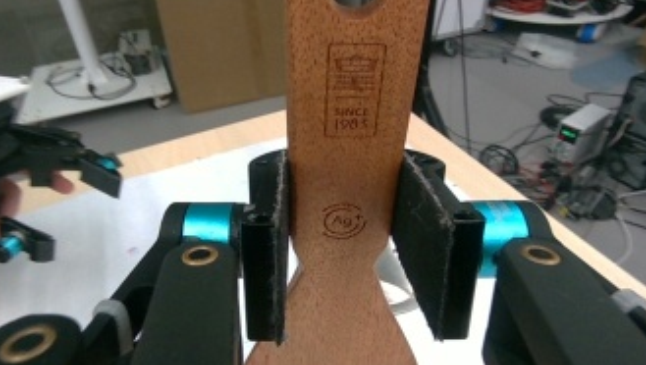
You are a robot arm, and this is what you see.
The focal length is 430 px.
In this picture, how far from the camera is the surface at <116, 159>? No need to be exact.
0.4 m

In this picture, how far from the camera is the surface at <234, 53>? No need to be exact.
1.8 m

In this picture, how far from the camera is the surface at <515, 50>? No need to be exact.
2.4 m

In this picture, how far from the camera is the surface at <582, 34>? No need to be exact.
2.4 m

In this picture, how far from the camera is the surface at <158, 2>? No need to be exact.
1.6 m

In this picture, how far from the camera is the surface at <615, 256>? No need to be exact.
1.3 m

